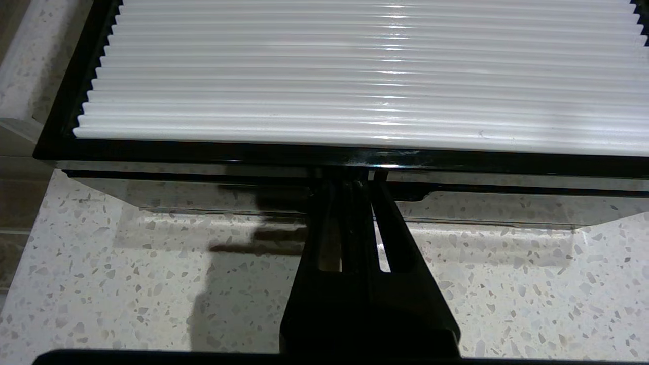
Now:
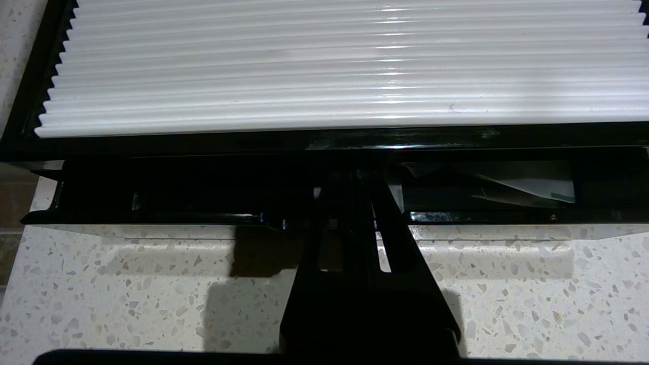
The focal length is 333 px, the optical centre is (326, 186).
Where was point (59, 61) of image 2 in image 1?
[99, 64]
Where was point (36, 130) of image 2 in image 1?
[74, 130]
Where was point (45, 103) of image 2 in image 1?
[84, 105]
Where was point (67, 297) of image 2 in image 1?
[73, 300]
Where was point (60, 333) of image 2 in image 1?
[63, 337]
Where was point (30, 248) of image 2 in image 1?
[39, 248]
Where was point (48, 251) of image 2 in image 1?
[58, 252]
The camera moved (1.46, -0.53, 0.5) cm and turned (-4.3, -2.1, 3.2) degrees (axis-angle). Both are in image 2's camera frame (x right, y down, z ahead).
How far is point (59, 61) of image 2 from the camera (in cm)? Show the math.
Match in image 1: (99, 64)
Lens distortion: small
With the camera's turn undone = (99, 64) rotated by (4.3, 2.1, -3.2) degrees = (103, 51)
Parallax in x = 103 − 59 = 44 px
Pixels from centre = 103 − 326 = -223 px
Depth = (focal length × move right − pixels from centre × move ahead) ÷ parallax = (333 × 1.46 − (-223) × 0.5) ÷ 44 = (486.18 − (-111.5)) ÷ 44 = 597.68 ÷ 44 = 13.6 cm
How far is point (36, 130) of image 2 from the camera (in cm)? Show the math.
Match in image 1: (74, 130)
Lens distortion: small
With the camera's turn undone = (74, 130) rotated by (4.3, 2.1, -3.2) degrees = (86, 120)
Parallax in x = 86 − 36 = 50 px
Pixels from centre = 86 − 326 = -240 px
Depth = (focal length × move right − pixels from centre × move ahead) ÷ parallax = (333 × 1.46 − (-240) × 0.5) ÷ 50 = (486.18 − (-120)) ÷ 50 = 606.18 ÷ 50 = 12.1 cm
